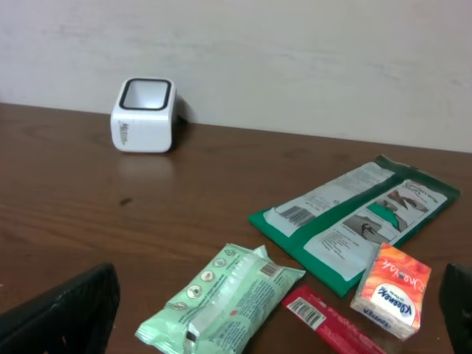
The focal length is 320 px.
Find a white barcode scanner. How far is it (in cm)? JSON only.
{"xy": [144, 112], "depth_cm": 48.1}
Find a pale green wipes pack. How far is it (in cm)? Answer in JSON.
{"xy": [206, 323], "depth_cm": 24.1}
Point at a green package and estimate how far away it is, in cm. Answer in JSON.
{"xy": [371, 207], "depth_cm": 39.8}
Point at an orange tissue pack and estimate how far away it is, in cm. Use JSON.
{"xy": [390, 290], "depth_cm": 26.8}
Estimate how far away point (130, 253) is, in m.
0.32
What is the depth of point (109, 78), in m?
0.59
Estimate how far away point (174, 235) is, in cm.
35.0
